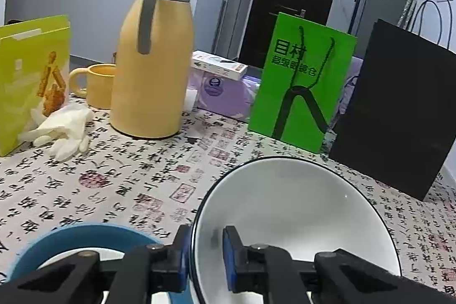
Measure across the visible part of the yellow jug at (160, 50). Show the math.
Real size ≈ 13.5 cm
Edges: (117, 45), (191, 55)
Apparent size = √((191 − 117)² + (55 − 45)²) = 75 px
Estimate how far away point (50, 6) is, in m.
3.127
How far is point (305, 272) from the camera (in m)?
0.093
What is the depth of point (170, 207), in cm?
43.1
